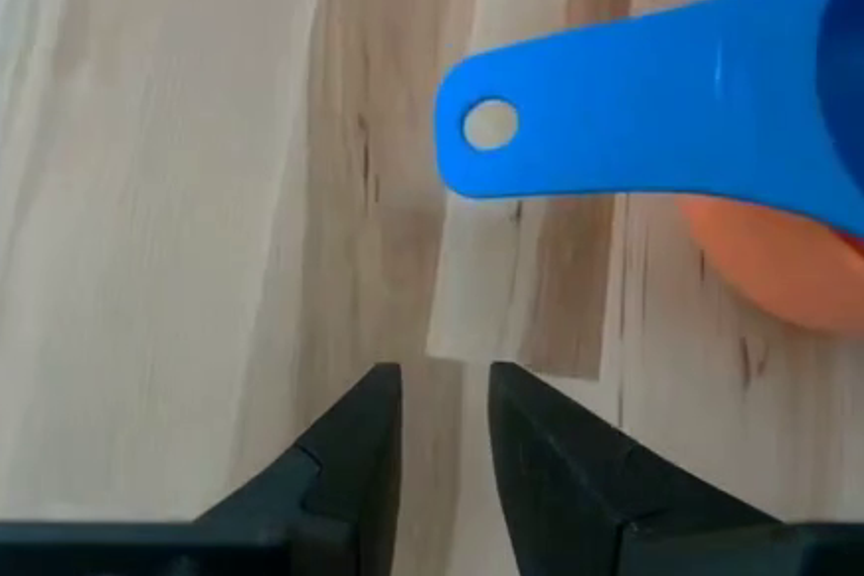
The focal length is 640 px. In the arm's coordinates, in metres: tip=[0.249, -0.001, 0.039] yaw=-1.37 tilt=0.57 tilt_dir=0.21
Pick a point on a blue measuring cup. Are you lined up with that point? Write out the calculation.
Blue measuring cup: at (813, 96)
Where the gripper would land: (437, 406)
Error right in the image: about 0.063 m
Error up in the image: about 0.049 m
Image right, in the arm's axes = (cos(yaw), sin(yaw)) = (cos(-1.37), sin(-1.37)) = (0.199, -0.980)
Image up, in the arm's axes = (-sin(yaw), cos(yaw)) = (0.980, 0.199)
Move = error right * image right + error up * image up = 0.063 * (0.199, -0.980) + 0.049 * (0.980, 0.199) = (0.061, -0.052) m
Target = tip + move = (0.249, -0.001) + (0.061, -0.052) = (0.310, -0.053) m
Length of the move = sqrt(0.061^2 + (-0.052)^2) = 0.080 m
Lined up (within 0.02 m)? 0.080 >= 0.02, so no
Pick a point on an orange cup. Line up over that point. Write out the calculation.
Orange cup: at (781, 258)
Where the gripper would land: (437, 406)
Error right in the image: about 0.071 m
Error up in the image: about 0.028 m
Image right, in the arm's axes = (cos(yaw), sin(yaw)) = (cos(-1.37), sin(-1.37)) = (0.199, -0.980)
Image up, in the arm's axes = (-sin(yaw), cos(yaw)) = (0.980, 0.199)
Move = error right * image right + error up * image up = 0.071 * (0.199, -0.980) + 0.028 * (0.980, 0.199) = (0.042, -0.064) m
Target = tip + move = (0.249, -0.001) + (0.042, -0.064) = (0.291, -0.065) m
Length of the move = sqrt(0.042^2 + (-0.064)^2) = 0.077 m
Lined up already (within 0.02 m)? 0.077 >= 0.02, so no
